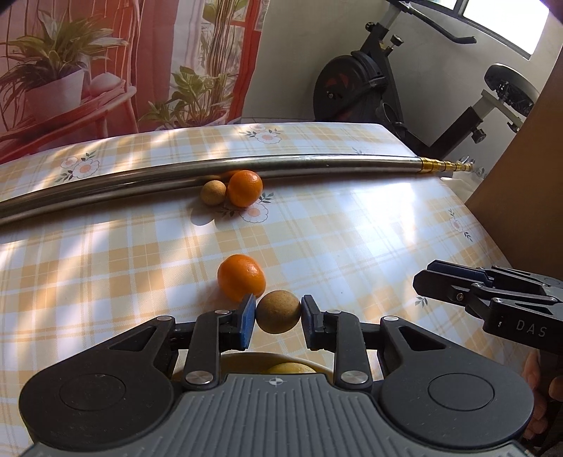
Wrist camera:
**How far off is point 171,257 from whoever took this picture?**
About 0.214m.

**Quick one: depth of point 317,53?**
About 1.125m.

**Is point 258,423 in excess of 0.03m from the lens? (yes/no)**
Yes.

**Give me the difference in range between point 275,121 and point 410,34, the first being farther.**
About 0.547m.

**What's the spatial distance between point 264,67 and point 258,423?**
About 1.387m.

**Who's closer to the camera, point 264,67 or point 162,84?**
Point 162,84.

